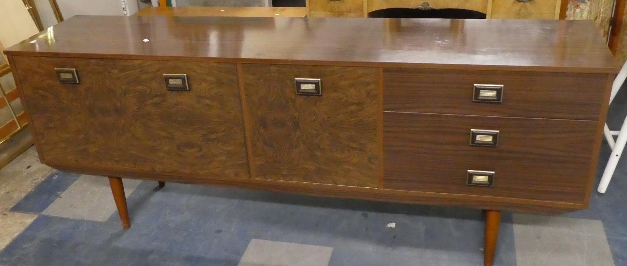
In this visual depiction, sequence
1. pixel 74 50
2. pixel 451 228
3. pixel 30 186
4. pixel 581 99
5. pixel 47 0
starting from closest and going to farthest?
pixel 581 99, pixel 74 50, pixel 451 228, pixel 30 186, pixel 47 0

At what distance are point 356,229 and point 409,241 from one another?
20 cm

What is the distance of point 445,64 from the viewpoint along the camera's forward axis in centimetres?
143

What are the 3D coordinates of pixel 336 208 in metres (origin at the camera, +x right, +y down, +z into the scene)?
(0.09, 0.29, 2.17)

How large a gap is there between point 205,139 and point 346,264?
2.09 ft

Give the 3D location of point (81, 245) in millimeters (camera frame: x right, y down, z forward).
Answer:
(-861, 418, 2074)

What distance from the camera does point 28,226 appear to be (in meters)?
2.20

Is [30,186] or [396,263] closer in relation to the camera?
[396,263]

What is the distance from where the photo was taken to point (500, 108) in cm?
146

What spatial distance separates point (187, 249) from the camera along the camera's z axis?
2.02 meters

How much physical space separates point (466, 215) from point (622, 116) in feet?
3.71

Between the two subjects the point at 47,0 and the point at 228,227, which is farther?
the point at 47,0

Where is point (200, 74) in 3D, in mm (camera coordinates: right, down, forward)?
(-328, -170, 1625)

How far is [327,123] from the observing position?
1608mm

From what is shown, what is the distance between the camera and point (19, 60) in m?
1.74

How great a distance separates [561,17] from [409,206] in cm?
136

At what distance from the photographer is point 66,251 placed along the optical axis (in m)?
2.04

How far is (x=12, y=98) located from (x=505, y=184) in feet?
7.97

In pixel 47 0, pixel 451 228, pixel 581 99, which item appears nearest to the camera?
pixel 581 99

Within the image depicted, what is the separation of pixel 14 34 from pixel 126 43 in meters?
1.41

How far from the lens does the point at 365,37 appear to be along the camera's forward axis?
5.63ft

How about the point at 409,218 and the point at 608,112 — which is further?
the point at 608,112

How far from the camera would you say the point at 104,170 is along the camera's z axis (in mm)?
1913
